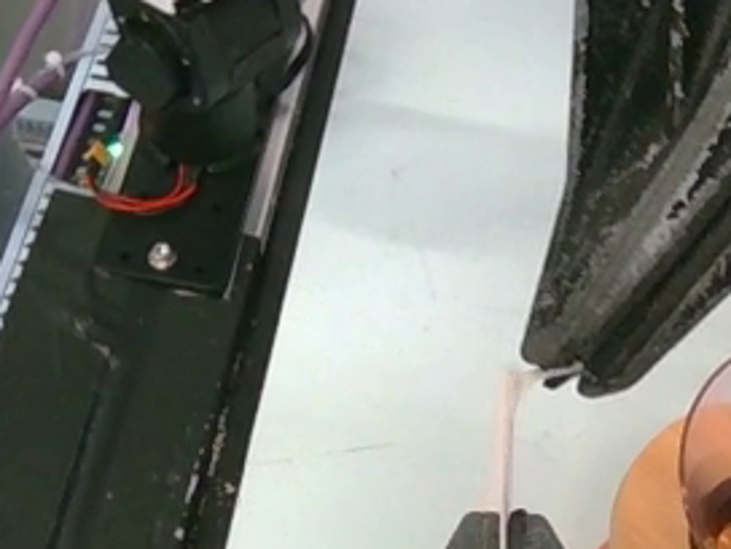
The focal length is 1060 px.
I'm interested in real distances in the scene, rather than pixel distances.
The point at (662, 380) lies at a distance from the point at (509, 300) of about 10cm.
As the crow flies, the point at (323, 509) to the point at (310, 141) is 23cm.
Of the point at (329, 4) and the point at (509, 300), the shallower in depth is the point at (509, 300).
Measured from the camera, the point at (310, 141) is 65cm away.
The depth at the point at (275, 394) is 57cm.
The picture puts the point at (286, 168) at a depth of 64cm.
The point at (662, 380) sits 58cm from the camera.
